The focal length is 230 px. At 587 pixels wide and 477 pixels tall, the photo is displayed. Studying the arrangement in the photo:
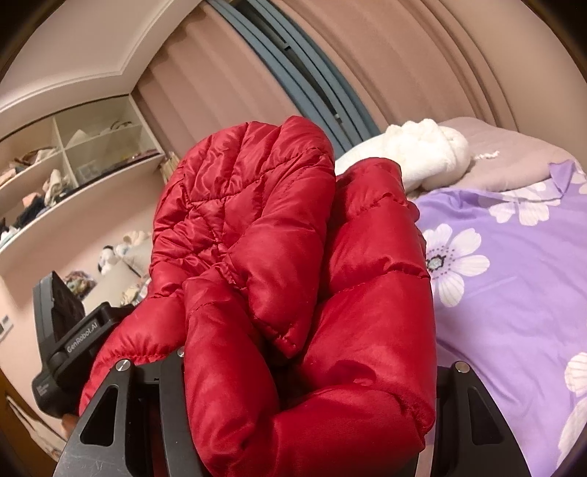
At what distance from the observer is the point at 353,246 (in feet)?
0.302

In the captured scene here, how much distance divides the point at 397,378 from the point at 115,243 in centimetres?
164.7

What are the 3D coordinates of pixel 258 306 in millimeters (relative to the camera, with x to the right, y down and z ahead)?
(-12, 19, 81)

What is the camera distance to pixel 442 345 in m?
0.258

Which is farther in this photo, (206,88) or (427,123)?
(206,88)

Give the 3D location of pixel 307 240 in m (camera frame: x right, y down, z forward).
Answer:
(0.006, -0.005, 0.092)

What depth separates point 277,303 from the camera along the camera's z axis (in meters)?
0.081

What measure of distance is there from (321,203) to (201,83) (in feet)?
5.588

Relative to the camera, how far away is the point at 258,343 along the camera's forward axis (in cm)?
8.1

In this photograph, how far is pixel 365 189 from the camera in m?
0.103

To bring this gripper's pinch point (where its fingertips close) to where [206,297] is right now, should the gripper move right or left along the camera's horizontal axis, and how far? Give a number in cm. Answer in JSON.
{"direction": "left", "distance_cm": 3.3}

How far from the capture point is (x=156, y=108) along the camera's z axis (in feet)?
4.316

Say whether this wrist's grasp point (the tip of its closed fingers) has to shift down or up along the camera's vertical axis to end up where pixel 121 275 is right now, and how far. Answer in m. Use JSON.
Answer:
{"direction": "down", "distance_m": 0.093}

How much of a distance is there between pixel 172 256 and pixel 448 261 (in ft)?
1.509

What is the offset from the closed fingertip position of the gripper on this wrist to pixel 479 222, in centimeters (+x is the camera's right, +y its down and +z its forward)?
(42.0, -10.5, 25.3)

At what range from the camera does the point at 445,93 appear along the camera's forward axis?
778 millimetres

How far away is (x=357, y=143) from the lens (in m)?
1.140

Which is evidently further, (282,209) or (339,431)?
(282,209)

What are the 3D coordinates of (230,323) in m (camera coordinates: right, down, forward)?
(-0.021, 0.023, 0.072)

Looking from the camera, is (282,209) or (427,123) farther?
(427,123)

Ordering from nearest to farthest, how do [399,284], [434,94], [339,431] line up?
[339,431]
[399,284]
[434,94]

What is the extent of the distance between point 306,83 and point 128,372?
4.591ft

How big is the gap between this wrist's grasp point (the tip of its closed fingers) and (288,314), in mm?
48

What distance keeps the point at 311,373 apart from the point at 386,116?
1.309m

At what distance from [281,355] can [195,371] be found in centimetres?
3.7

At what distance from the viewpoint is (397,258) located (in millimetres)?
79

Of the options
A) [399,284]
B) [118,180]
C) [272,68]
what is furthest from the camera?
[118,180]
